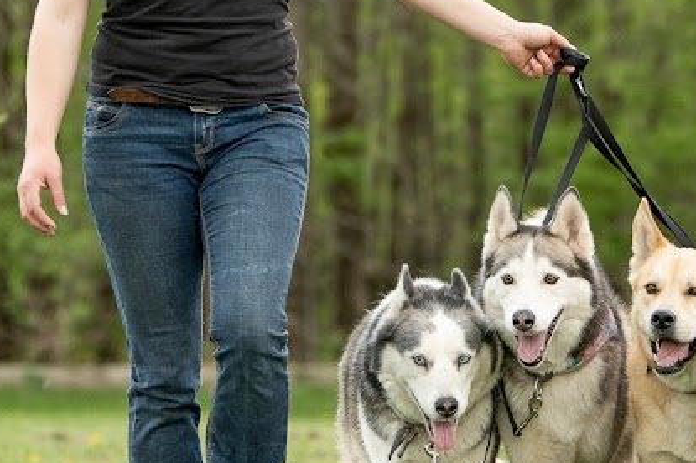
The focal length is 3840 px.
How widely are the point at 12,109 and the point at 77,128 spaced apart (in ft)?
12.4

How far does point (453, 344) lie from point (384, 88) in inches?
2154

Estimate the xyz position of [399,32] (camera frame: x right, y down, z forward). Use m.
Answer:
(0.81, -3.11, 60.07)

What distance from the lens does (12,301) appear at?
5565cm

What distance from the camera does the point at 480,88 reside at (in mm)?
56841

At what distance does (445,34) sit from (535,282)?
48.8m

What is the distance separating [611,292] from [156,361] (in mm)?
2578

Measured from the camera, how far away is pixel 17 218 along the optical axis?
161 ft

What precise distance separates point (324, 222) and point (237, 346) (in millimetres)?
40398

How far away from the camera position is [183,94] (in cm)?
1106

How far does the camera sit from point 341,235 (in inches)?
2216

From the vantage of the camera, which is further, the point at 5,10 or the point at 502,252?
the point at 5,10

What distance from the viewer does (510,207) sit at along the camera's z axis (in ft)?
42.5

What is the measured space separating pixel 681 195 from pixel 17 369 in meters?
9.69

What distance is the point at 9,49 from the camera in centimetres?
5406

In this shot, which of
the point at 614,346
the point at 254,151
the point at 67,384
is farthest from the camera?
the point at 67,384

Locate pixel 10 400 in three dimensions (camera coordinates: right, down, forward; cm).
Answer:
(-362, 181, 4144)

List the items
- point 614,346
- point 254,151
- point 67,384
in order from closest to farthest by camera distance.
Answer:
point 254,151 → point 614,346 → point 67,384

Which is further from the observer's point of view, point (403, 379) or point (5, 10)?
point (5, 10)

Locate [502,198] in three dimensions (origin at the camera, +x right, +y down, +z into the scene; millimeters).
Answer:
(524, -111, 13023)

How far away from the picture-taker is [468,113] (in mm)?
58415

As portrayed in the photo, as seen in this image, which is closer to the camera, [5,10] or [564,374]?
[564,374]

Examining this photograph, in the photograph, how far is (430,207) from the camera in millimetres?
59494
